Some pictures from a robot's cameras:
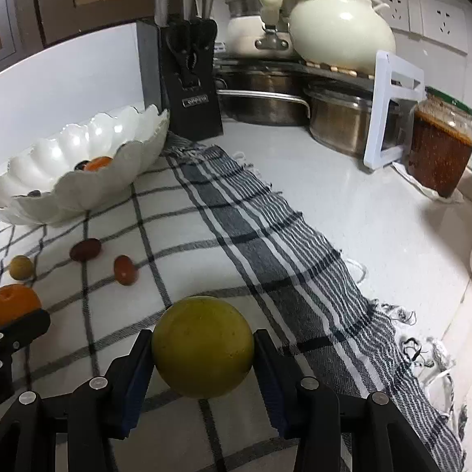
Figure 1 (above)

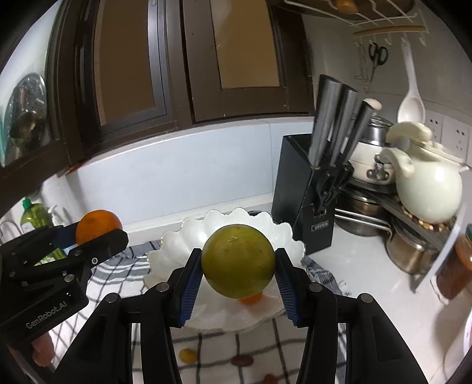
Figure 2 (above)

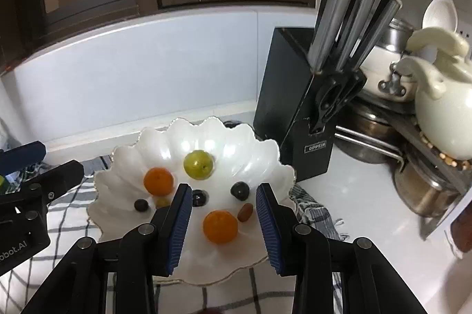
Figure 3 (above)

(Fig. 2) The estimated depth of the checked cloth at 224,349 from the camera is 8 inches.
